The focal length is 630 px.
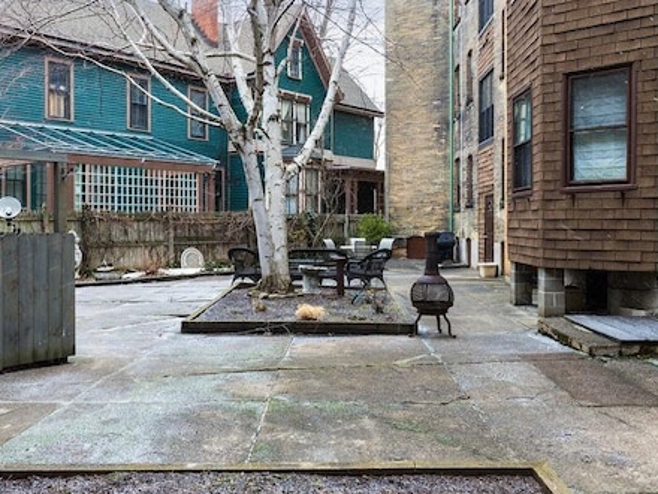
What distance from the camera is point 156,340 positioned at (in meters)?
7.93

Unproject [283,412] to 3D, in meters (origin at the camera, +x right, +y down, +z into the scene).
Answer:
(-0.34, 1.23, 4.70)

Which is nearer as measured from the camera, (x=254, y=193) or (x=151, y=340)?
(x=151, y=340)

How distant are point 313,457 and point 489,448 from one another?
110 cm

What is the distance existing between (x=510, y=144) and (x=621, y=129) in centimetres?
267

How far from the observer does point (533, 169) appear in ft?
30.1

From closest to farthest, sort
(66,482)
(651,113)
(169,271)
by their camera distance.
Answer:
(66,482)
(651,113)
(169,271)

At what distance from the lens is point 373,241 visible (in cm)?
2211

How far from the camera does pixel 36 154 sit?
618 centimetres

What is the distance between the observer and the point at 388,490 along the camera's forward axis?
10.5 ft

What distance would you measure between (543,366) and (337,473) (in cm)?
353

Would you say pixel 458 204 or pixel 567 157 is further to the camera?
pixel 458 204

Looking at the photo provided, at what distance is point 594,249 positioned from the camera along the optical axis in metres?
8.15

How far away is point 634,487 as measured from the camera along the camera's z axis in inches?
128

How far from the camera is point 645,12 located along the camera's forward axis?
7.81 metres

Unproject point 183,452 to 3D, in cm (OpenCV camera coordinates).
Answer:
(-88, 124, 384)

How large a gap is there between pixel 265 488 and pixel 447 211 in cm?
1981

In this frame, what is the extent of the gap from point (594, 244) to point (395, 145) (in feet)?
51.0

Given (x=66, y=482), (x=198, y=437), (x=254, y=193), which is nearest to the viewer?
(x=66, y=482)

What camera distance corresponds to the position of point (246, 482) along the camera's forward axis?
330 centimetres

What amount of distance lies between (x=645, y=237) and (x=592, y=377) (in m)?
2.85

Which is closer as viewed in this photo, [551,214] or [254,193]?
[551,214]

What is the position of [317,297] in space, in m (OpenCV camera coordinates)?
(-0.20, 0.90, 11.34)
